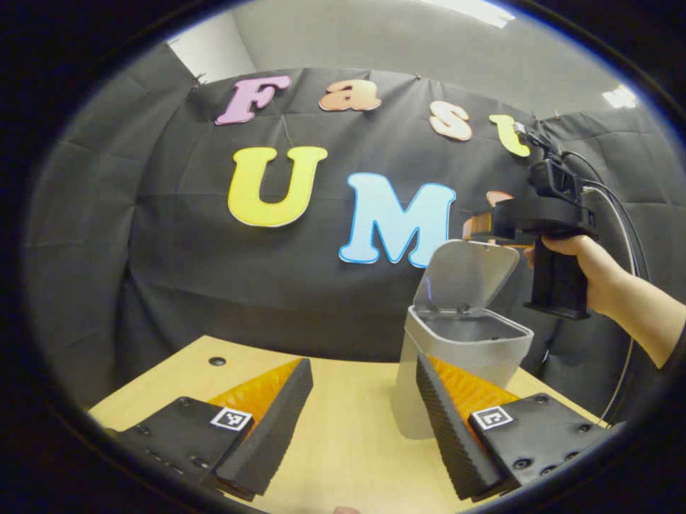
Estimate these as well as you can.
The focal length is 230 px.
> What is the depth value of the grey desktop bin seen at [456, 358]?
Seen from the camera, the grey desktop bin seen at [456, 358] lies at a depth of 29.3 cm.
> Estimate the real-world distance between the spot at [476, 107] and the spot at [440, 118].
Measured in 3D, the distance from the spot at [476, 107] to the spot at [440, 118] is 30.8 cm.
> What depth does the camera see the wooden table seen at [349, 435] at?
In camera coordinates, the wooden table seen at [349, 435] has a depth of 35.5 cm.
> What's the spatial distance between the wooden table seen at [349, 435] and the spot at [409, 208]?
The distance from the wooden table seen at [349, 435] to the spot at [409, 208] is 77.8 cm.
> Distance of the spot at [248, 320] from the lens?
The camera's distance to the spot at [248, 320] comes out to 75.1 cm.
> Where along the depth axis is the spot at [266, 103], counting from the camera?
Seen from the camera, the spot at [266, 103] lies at a depth of 75.2 cm.
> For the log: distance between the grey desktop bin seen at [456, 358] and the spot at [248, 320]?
The direct distance between the grey desktop bin seen at [456, 358] and the spot at [248, 320] works out to 70.0 cm.
